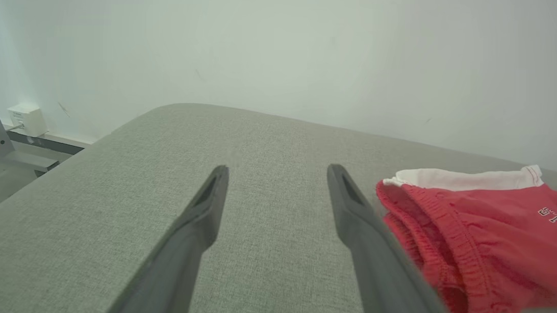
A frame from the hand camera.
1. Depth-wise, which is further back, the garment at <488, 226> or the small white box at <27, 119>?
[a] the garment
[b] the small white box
b
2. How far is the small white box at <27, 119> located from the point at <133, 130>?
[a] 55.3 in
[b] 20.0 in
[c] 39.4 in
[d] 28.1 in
d
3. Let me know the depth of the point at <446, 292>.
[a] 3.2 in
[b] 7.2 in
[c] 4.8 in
b
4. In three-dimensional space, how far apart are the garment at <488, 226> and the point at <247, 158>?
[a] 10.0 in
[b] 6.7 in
a
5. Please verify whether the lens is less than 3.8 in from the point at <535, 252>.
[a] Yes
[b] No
b
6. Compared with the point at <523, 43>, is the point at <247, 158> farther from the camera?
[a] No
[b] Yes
a
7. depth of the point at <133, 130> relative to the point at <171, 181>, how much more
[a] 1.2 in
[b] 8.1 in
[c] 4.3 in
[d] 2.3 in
c
